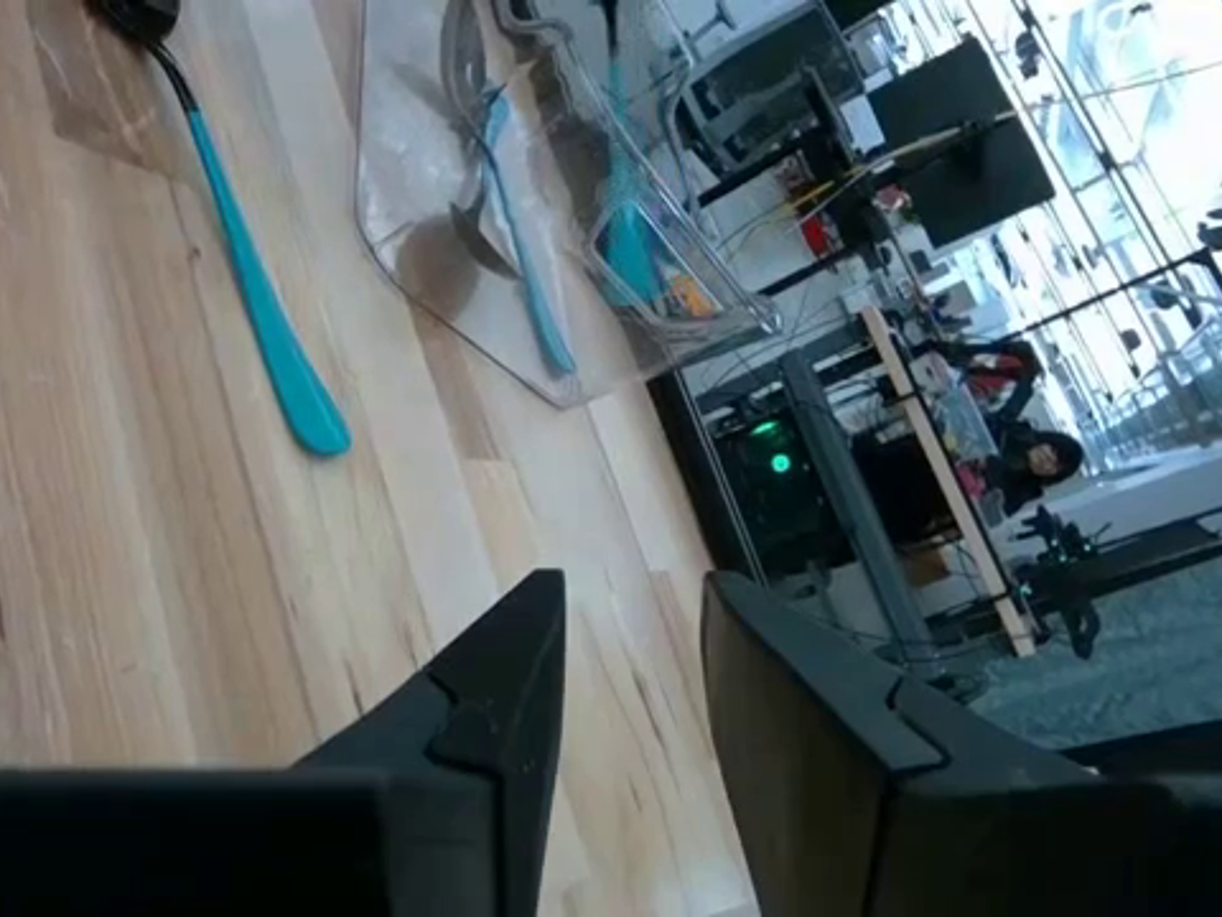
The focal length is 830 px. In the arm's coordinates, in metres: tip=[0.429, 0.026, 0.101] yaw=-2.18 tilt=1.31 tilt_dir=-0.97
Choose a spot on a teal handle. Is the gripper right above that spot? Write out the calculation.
Teal handle: at (316, 424)
Where the gripper would land: (128, 815)
Offset right in the picture ≈ 0.012 m
Offset up in the picture ≈ 0.118 m
Picture right, in the arm's axes = (cos(yaw), sin(yaw)) = (cos(-2.18), sin(-2.18)) = (-0.572, -0.820)
Picture up, in the arm's axes = (-sin(yaw), cos(yaw)) = (0.820, -0.572)
Move = offset right × picture right + offset up × picture up = 0.012 × (-0.572, -0.820) + 0.118 × (0.820, -0.572) = (0.090, -0.077) m
Goal = tip + move = (0.429, 0.026) + (0.090, -0.077) = (0.519, -0.051) m
Distance to move = √(0.090² + (-0.077)²) = 0.118 m
Lined up (within 0.02 m)? 0.118 ≥ 0.02, so no
